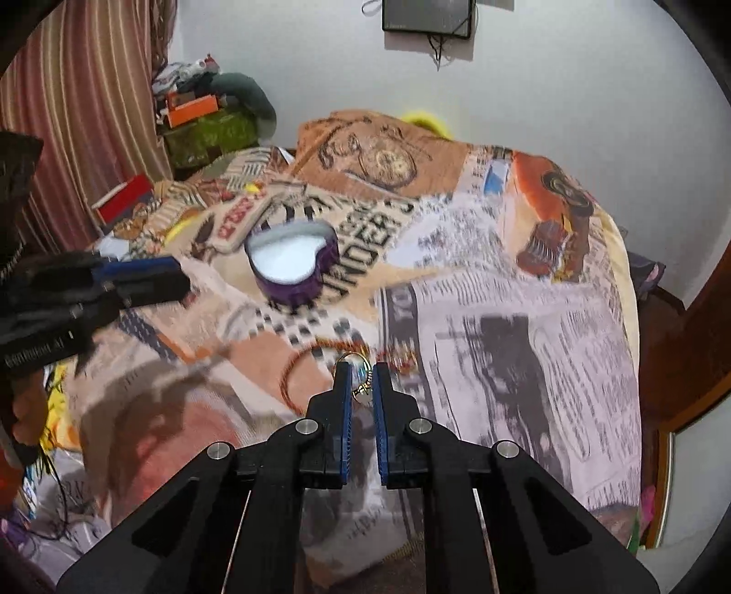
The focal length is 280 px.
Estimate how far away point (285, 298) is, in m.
0.271
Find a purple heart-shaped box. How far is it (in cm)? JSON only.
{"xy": [290, 256], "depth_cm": 29.4}
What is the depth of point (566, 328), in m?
0.234
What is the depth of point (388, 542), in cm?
9.6
